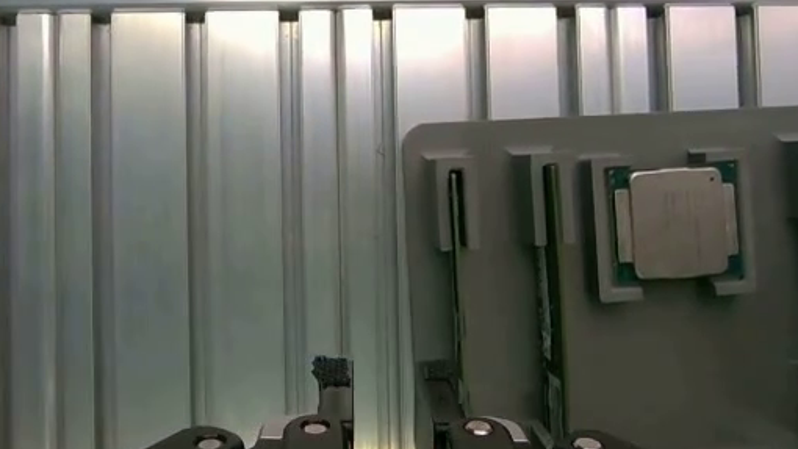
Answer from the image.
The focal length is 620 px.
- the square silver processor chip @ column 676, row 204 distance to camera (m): 0.241
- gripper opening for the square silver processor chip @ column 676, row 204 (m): 0.037
